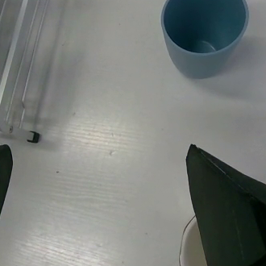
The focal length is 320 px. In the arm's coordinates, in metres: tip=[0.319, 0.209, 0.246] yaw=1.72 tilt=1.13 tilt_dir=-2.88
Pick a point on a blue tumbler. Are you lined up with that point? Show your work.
Blue tumbler: at (204, 27)
Spot straight below the gripper: (151, 178)
Offset right in the picture ≈ 0.069 m
Offset up in the picture ≈ 0.169 m
Picture right, in the arm's axes = (cos(yaw), sin(yaw)) = (cos(1.72), sin(1.72)) = (-0.149, 0.989)
Picture up, in the arm's axes = (-sin(yaw), cos(yaw)) = (-0.989, -0.149)
Move = offset right × picture right + offset up × picture up = 0.069 × (-0.149, 0.989) + 0.169 × (-0.989, -0.149) = (-0.177, 0.043) m
Goal = tip + move = (0.319, 0.209) + (-0.177, 0.043) = (0.142, 0.252) m
Distance to move = √((-0.177)² + 0.043²) = 0.182 m
Lined up (within 0.02 m)? 0.182 ≥ 0.02, so no
